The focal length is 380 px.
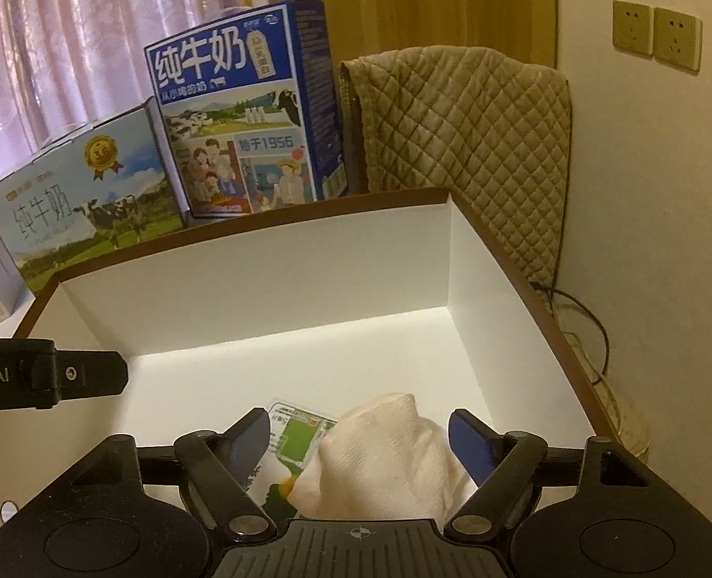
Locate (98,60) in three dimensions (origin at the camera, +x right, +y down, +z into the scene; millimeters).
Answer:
(-907, -844, 940)

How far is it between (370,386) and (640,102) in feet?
1.929

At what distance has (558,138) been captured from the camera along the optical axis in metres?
0.589

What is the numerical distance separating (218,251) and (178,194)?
0.277 m

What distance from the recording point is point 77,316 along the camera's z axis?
0.925 feet

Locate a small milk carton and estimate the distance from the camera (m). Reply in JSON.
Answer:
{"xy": [292, 435], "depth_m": 0.220}

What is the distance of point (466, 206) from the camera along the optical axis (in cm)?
24.8

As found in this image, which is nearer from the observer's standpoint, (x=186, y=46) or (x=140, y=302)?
(x=140, y=302)

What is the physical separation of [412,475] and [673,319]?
571 millimetres

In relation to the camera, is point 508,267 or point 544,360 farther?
point 508,267

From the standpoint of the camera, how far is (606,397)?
0.585 meters

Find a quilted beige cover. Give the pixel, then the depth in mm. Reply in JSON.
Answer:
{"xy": [463, 141], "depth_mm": 557}

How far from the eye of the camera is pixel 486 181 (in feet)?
2.008

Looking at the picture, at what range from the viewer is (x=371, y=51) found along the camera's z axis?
0.498 m

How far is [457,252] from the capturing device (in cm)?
28.1

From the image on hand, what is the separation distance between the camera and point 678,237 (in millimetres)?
425

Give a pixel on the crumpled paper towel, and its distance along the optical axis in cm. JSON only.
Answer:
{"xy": [386, 461], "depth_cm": 17.5}

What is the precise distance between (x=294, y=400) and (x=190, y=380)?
3.93 inches

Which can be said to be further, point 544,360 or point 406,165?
point 406,165

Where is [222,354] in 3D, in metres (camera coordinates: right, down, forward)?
(-0.119, 0.057, 0.321)
